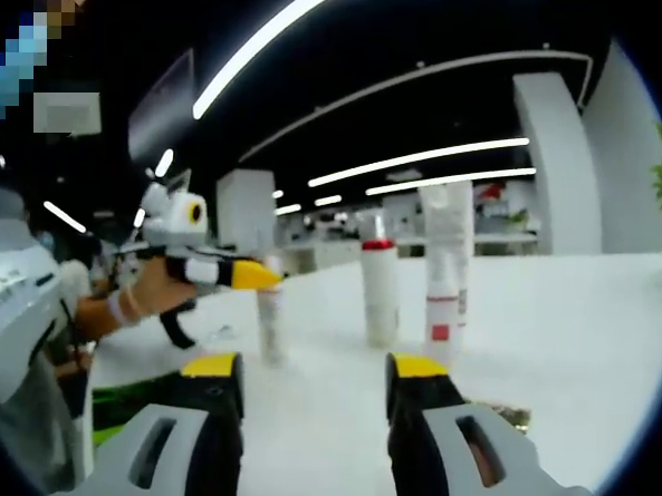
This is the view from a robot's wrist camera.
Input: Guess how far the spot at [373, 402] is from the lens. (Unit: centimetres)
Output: ~16.8 centimetres
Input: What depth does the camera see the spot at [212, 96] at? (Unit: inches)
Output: ~79.4 inches
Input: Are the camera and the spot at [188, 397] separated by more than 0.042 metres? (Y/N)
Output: Y
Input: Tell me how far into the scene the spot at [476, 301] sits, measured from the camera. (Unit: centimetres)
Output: ~37.7 centimetres
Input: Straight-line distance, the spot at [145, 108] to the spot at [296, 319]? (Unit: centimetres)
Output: ~115.4 centimetres
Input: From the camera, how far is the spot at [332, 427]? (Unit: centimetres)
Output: ~14.2 centimetres
